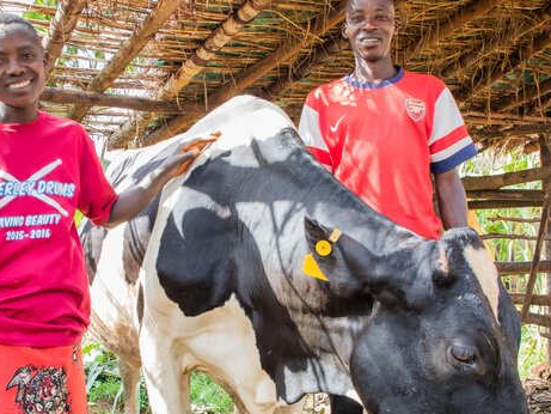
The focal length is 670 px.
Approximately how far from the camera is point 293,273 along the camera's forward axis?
2343mm

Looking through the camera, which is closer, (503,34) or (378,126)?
(378,126)

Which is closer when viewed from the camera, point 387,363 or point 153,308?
point 387,363

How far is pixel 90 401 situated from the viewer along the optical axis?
6.71 metres

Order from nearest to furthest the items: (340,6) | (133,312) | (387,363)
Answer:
(387,363), (133,312), (340,6)

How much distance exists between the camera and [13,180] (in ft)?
7.15

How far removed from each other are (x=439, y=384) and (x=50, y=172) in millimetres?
1419

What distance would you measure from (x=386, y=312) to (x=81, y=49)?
3103mm

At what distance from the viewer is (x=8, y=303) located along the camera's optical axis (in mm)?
2137

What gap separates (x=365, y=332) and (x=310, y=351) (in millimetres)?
313

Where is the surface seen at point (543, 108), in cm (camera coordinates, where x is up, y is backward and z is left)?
(83, -582, -226)

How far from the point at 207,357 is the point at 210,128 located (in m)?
1.07

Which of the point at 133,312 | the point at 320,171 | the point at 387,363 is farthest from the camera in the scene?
the point at 133,312

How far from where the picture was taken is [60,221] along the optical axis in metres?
2.23

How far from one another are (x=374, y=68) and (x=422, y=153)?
437mm

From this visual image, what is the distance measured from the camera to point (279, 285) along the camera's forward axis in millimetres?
2392

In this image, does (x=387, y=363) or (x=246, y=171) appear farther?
(x=246, y=171)

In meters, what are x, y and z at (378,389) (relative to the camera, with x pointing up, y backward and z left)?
(-0.58, -2.10, -0.32)

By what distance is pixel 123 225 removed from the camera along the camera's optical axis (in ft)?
10.4

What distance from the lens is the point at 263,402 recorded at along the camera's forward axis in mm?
2589

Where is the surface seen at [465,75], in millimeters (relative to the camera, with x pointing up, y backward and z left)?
(1001, -5284, -1459)

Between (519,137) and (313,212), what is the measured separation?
4605 mm

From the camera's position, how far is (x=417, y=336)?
2014 mm
